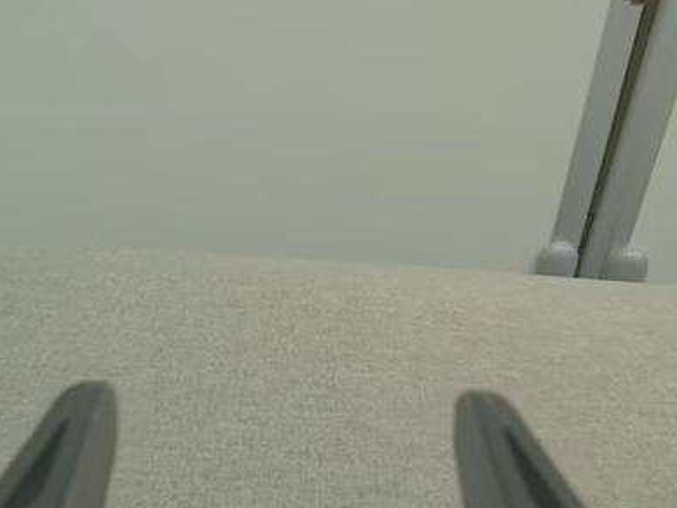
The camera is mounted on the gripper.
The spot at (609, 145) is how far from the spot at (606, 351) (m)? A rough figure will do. 0.51 metres
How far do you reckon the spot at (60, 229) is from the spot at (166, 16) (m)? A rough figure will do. 0.23 metres
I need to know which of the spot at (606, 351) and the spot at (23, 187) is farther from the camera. the spot at (23, 187)
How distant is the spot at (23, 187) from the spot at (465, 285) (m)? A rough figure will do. 0.52 metres
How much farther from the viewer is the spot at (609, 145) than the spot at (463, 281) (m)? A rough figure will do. 0.40 metres
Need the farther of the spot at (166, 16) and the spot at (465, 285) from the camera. the spot at (166, 16)
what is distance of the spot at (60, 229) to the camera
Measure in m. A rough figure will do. 0.82 metres
